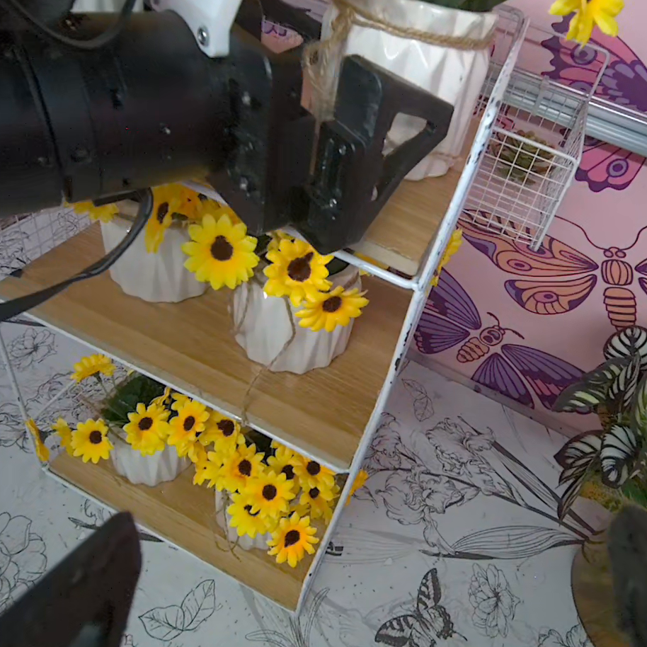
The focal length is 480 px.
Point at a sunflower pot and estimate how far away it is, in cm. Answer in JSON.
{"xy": [279, 344], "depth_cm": 32.6}
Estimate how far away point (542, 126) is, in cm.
49.6
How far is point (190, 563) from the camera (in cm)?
46.9
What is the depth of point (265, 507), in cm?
37.3
